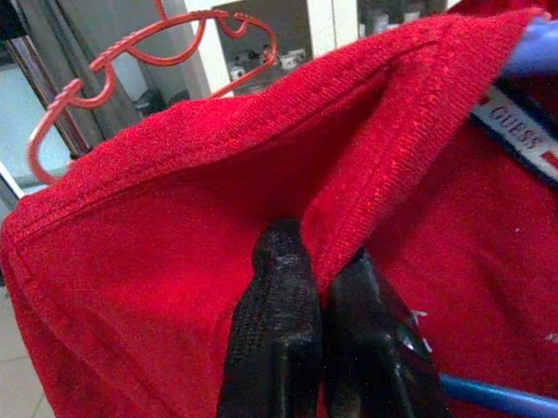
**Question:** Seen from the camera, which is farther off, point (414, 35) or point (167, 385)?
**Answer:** point (167, 385)

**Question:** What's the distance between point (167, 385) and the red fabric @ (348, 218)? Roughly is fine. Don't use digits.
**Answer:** nine centimetres

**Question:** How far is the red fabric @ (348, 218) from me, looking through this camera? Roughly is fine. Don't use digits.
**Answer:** seven centimetres

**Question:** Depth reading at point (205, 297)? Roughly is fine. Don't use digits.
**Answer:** ten centimetres

